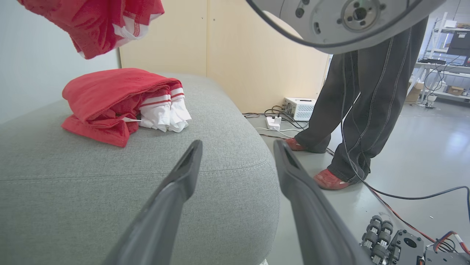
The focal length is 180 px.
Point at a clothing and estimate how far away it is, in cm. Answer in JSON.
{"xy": [377, 66], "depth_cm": 60.8}
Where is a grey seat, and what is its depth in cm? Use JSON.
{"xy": [83, 208], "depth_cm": 20.7}
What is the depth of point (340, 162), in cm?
76.3
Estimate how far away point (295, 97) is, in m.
1.643
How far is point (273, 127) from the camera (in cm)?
147.1
